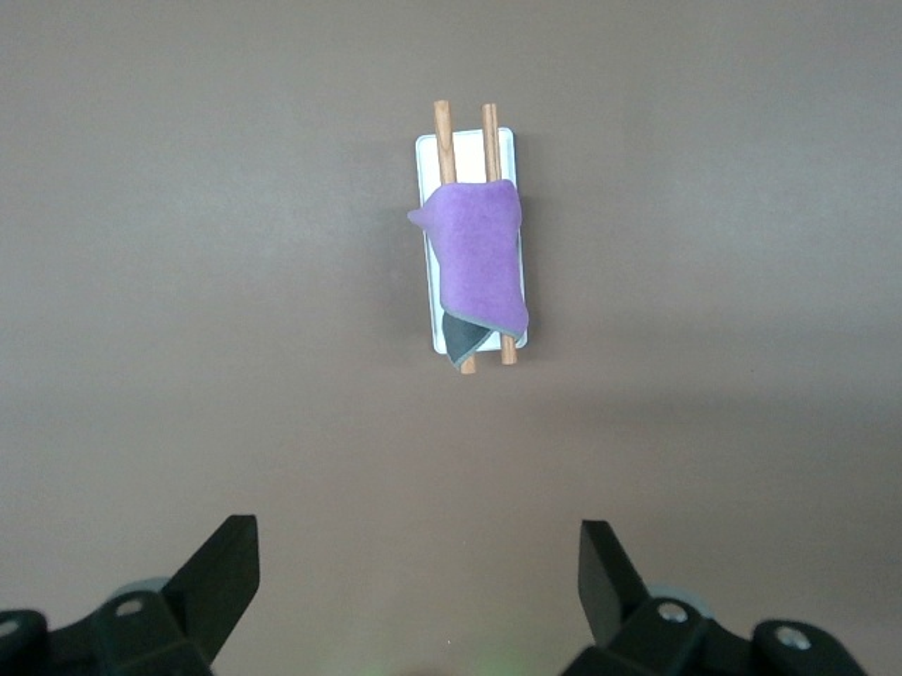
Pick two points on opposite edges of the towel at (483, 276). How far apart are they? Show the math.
Physical span ≈ 13.7 cm
Opposite edges: (456, 184), (499, 331)
Span in pixels = √((499 - 456)² + (331 - 184)²) = 153 px
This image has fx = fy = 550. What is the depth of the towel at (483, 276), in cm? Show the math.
Depth = focal length · physical span / span in pixels = 550 · 13.7 / 153 = 49.2 cm
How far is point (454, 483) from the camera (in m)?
0.657
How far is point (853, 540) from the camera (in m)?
0.646
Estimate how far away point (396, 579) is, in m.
0.679
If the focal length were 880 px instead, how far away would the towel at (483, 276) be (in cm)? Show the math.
Depth = focal length · physical span / span in pixels = 880 · 13.7 / 153 = 78.8 cm
